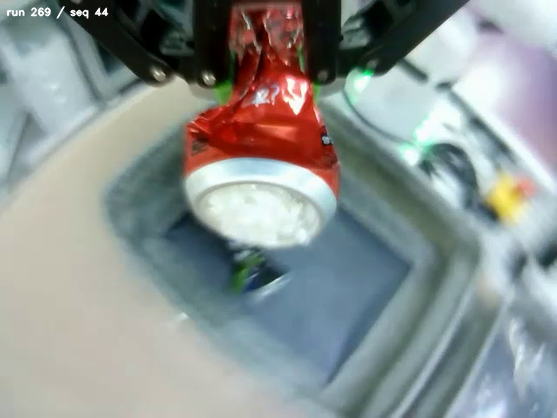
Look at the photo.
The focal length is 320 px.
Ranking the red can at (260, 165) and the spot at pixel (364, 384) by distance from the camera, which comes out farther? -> the spot at pixel (364, 384)
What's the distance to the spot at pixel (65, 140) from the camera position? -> about 0.328 meters
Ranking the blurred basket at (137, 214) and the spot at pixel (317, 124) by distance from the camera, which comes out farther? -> the blurred basket at (137, 214)
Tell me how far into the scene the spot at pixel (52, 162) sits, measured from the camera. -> about 0.315 meters
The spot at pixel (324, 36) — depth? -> about 0.082 meters
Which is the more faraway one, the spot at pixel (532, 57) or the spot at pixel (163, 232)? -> the spot at pixel (532, 57)
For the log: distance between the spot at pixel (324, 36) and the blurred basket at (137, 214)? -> about 0.243 meters
